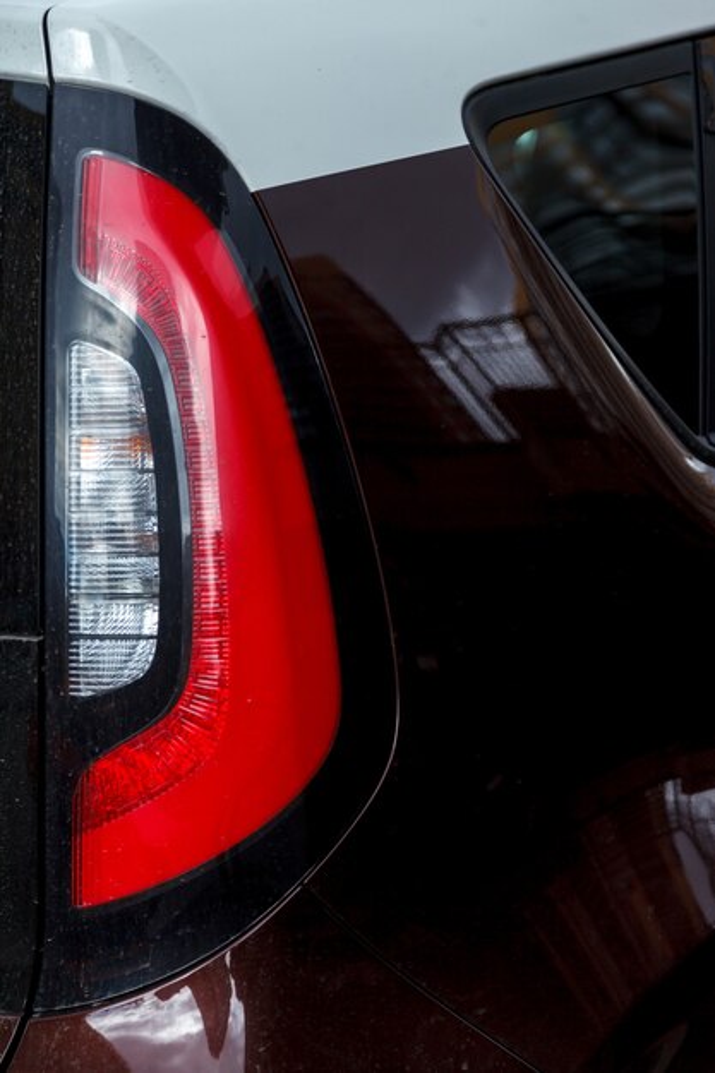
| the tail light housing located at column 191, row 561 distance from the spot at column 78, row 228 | 222mm |
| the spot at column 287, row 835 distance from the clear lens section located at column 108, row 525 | 230mm |
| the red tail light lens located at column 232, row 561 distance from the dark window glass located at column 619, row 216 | 386mm |
